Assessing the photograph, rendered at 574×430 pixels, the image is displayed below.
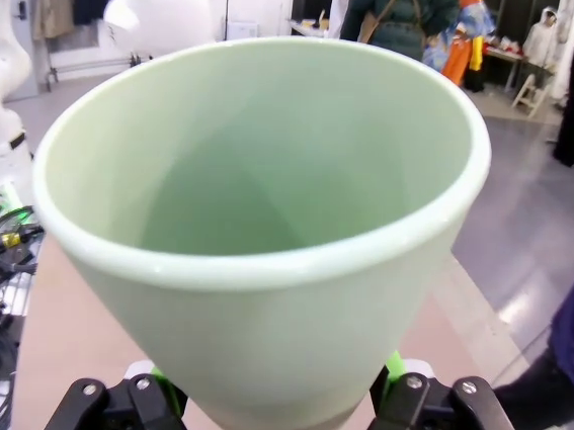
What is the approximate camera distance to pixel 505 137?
327.1cm

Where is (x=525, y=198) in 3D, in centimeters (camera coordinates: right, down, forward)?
(181.8, -12.4, 238.8)

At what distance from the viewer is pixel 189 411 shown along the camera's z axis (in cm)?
35.2

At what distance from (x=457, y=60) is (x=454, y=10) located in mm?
729

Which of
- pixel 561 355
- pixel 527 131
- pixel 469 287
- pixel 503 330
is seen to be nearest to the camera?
pixel 561 355

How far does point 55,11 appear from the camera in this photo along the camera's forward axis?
2630 mm

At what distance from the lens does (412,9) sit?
5.102 feet

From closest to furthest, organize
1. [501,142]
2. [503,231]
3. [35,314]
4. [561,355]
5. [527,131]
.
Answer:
[35,314] → [561,355] → [503,231] → [501,142] → [527,131]

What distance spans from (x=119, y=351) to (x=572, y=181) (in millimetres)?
3833

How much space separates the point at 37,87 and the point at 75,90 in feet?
1.489

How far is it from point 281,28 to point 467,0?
2508mm

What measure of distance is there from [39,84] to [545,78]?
6.338m

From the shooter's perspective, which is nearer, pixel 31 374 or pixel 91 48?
pixel 31 374

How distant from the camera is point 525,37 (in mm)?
4218

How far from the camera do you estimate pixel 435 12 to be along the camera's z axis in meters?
1.603

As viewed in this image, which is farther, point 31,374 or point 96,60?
point 96,60

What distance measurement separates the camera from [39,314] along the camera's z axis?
0.413 m

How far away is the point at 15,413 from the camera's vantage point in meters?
0.299

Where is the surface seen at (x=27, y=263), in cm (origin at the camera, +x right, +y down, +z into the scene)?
(-55.2, 10.4, 64.3)

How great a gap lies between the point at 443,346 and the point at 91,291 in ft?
1.610

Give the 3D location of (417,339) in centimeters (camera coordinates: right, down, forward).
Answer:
(17.6, 16.7, 45.4)

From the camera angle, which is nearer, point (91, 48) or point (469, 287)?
point (469, 287)

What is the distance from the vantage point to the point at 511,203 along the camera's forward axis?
90.77 inches
